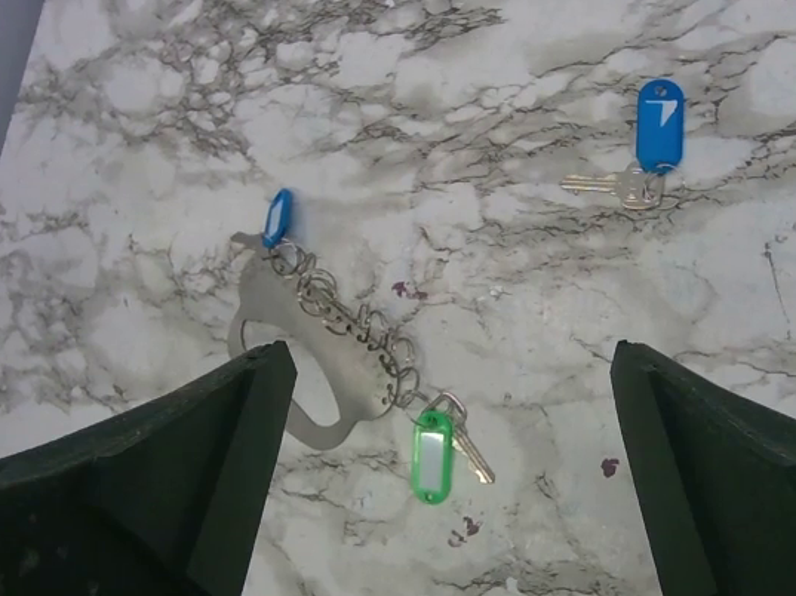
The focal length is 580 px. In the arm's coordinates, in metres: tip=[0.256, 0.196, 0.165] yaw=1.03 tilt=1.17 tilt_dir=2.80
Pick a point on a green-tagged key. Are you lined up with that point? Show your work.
Green-tagged key: at (432, 466)
Spot straight below the gripper: (599, 394)
Gap right in the picture ≈ -0.093 m
Gap up in the picture ≈ -0.034 m
Picture right, in the arm's axes = (cos(yaw), sin(yaw)) = (cos(1.03), sin(1.03)) = (0.515, 0.857)
Picture up, in the arm's axes = (-sin(yaw), cos(yaw)) = (-0.857, 0.515)
Move = gap right × picture right + gap up × picture up = -0.093 × (0.515, 0.857) + (-0.034) × (-0.857, 0.515) = (-0.019, -0.097) m
New position = tip + move = (0.256, 0.196) + (-0.019, -0.097) = (0.237, 0.099) m
Length of the move = √((-0.019)² + (-0.097)²) = 0.099 m
Lined up (within 0.02 m)? 0.099 ≥ 0.02, so no
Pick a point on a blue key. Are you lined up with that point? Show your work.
Blue key: at (660, 138)
Spot straight below the gripper: (599, 394)
Gap right in the picture ≈ 0.041 m
Gap up in the picture ≈ 0.120 m
Picture right, in the arm's axes = (cos(yaw), sin(yaw)) = (cos(1.03), sin(1.03)) = (0.515, 0.857)
Picture up, in the arm's axes = (-sin(yaw), cos(yaw)) = (-0.857, 0.515)
Move = gap right × picture right + gap up × picture up = 0.041 × (0.515, 0.857) + 0.120 × (-0.857, 0.515) = (-0.082, 0.097) m
New position = tip + move = (0.256, 0.196) + (-0.082, 0.097) = (0.174, 0.293) m
Length of the move = √((-0.082)² + 0.097²) = 0.127 m
Lined up (within 0.02 m)? 0.127 ≥ 0.02, so no
